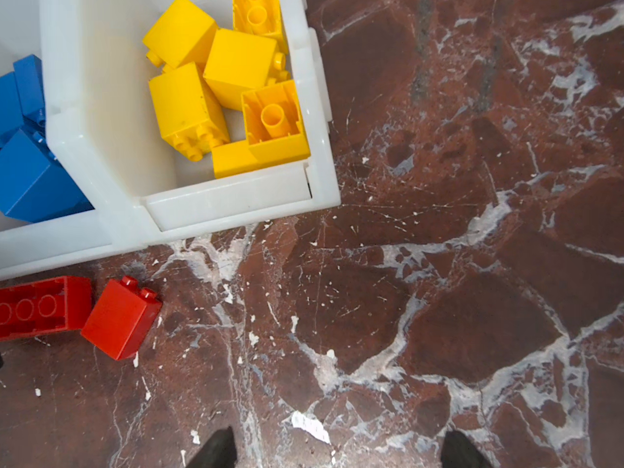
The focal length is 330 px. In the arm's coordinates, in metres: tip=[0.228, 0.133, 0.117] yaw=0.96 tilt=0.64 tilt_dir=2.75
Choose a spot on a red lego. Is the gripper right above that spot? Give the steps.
Red lego: pixel (42, 307)
Going straight down, the gripper lands at: (361, 372)
Offset right in the picture ≈ -0.200 m
Offset up in the picture ≈ 0.038 m
Picture right, in the arm's axes = (cos(yaw), sin(yaw)) = (cos(0.96), sin(0.96)) = (0.574, 0.819)
Picture up, in the arm's axes = (-sin(yaw), cos(yaw)) = (-0.819, 0.574)
Move = offset right × picture right + offset up × picture up = -0.200 × (0.574, 0.819) + 0.038 × (-0.819, 0.574) = (-0.146, -0.142) m
Target = tip + move = (0.228, 0.133) + (-0.146, -0.142) = (0.082, -0.009) m
Distance to move = √((-0.146)² + (-0.142)²) = 0.204 m
Lined up (within 0.02 m)? 0.204 ≥ 0.02, so no
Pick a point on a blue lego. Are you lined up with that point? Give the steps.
Blue lego: pixel (26, 182)
Going straight down, the gripper lands at: (361, 372)
Offset right in the picture ≈ -0.185 m
Offset up in the picture ≈ 0.105 m
Picture right, in the arm's axes = (cos(yaw), sin(yaw)) = (cos(0.96), sin(0.96)) = (0.574, 0.819)
Picture up, in the arm's axes = (-sin(yaw), cos(yaw)) = (-0.819, 0.574)
Move = offset right × picture right + offset up × picture up = -0.185 × (0.574, 0.819) + 0.105 × (-0.819, 0.574) = (-0.192, -0.091) m
Target = tip + move = (0.228, 0.133) + (-0.192, -0.091) = (0.036, 0.042) m
Distance to move = √((-0.192)² + (-0.091)²) = 0.212 m
Lined up (within 0.02 m)? 0.212 ≥ 0.02, so no
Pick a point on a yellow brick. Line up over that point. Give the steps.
Yellow brick: pixel (190, 114)
Going straight down, the gripper lands at: (361, 372)
Offset right in the picture ≈ -0.097 m
Offset up in the picture ≈ 0.145 m
Picture right, in the arm's axes = (cos(yaw), sin(yaw)) = (cos(0.96), sin(0.96)) = (0.574, 0.819)
Picture up, in the arm's axes = (-sin(yaw), cos(yaw)) = (-0.819, 0.574)
Move = offset right × picture right + offset up × picture up = -0.097 × (0.574, 0.819) + 0.145 × (-0.819, 0.574) = (-0.174, 0.004) m
Target = tip + move = (0.228, 0.133) + (-0.174, 0.004) = (0.054, 0.137) m
Distance to move = √((-0.174)² + 0.004²) = 0.174 m
Lined up already (within 0.02 m)? 0.174 ≥ 0.02, so no
